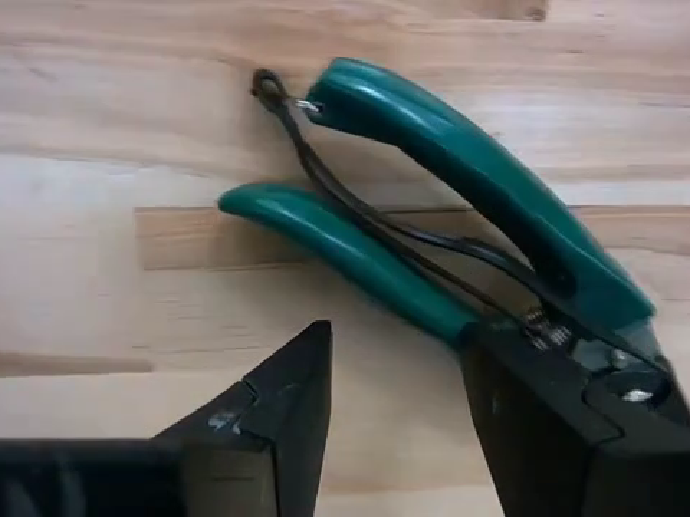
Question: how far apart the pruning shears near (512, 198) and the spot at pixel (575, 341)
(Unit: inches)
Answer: about 1.5 inches

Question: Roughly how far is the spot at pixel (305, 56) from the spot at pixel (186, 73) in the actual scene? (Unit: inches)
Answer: about 1.1 inches

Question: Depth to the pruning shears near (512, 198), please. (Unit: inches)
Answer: about 3.8 inches

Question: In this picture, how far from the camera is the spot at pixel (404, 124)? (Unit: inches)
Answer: about 3.6 inches

